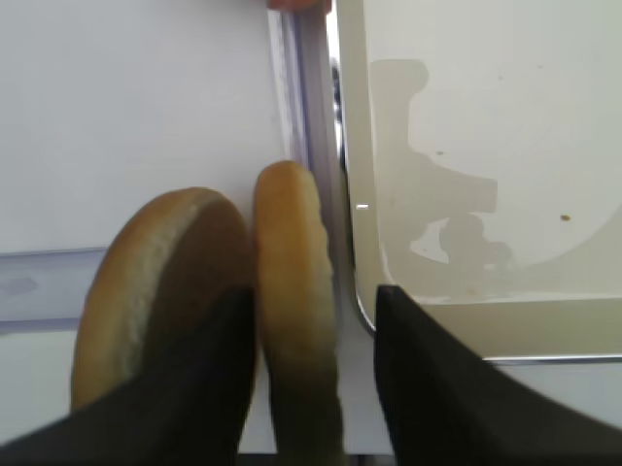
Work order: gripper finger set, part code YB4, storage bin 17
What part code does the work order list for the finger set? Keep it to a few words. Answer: Part code YB4
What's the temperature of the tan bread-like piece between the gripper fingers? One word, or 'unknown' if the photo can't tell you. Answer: Unknown
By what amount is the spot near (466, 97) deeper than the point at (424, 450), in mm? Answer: by 82 mm
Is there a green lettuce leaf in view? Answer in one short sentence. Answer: No, there's no lettuce leaf in view.
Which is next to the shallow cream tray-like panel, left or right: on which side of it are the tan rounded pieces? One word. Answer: Left
